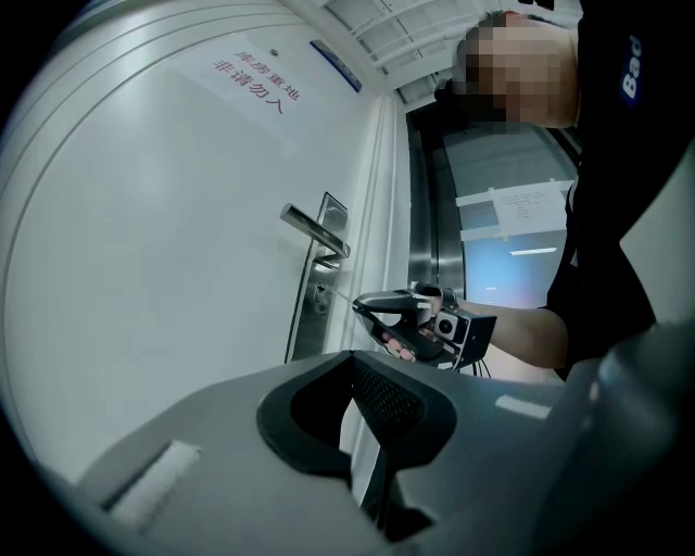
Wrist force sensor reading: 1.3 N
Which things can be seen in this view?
The view includes a door with a handle, posted notices, a person in dark clothing, and a hand-held device with a camera.
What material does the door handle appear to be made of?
The door handle appears to be made of metal.
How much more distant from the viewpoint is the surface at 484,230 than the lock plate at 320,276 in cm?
The surface at 484,230 is 25.6 cm farther back.
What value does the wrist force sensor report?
1.3 N
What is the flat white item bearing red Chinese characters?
It is a sign attached to the white door.
